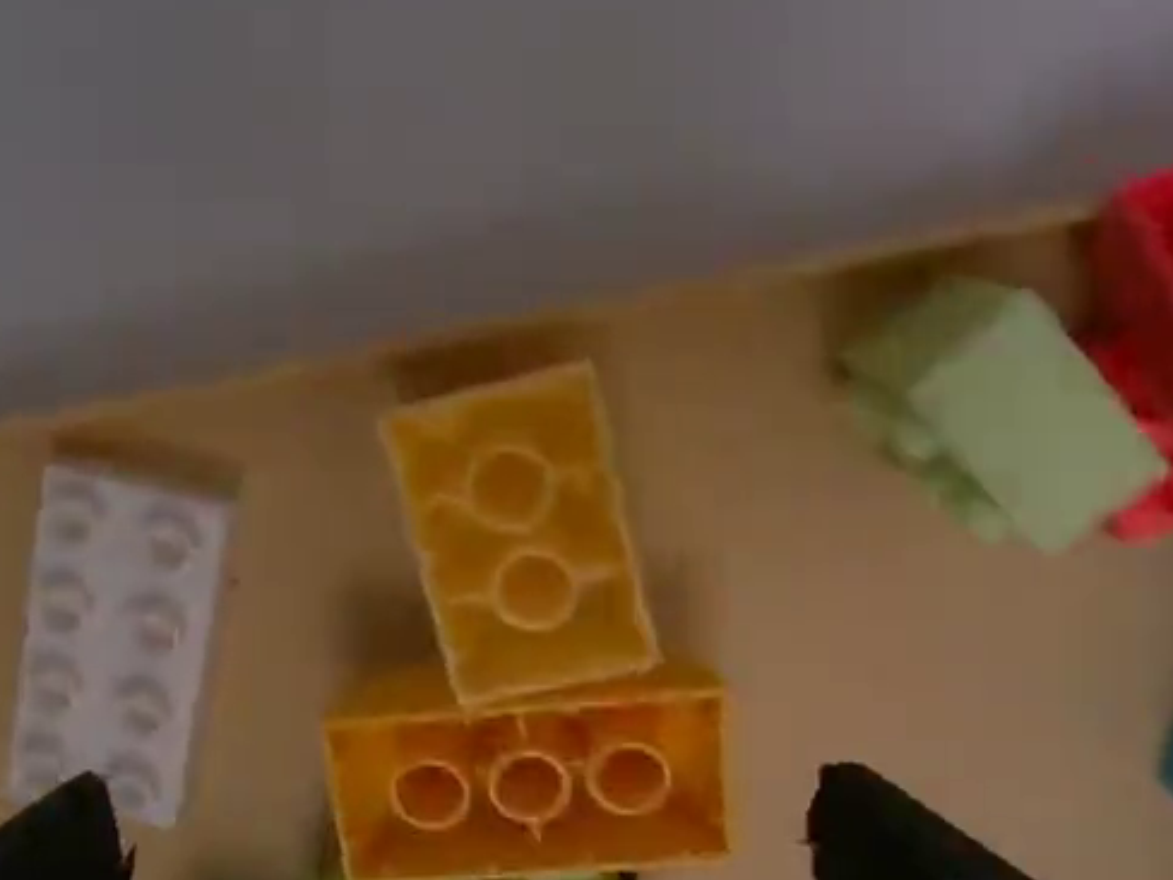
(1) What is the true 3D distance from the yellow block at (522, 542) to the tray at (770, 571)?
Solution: About 52 millimetres apart.
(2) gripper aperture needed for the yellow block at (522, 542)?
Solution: 31 millimetres
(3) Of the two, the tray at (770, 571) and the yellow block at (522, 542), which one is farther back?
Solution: The tray is the farther one.
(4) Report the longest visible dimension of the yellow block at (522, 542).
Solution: Roughly 47 millimetres at its longest.
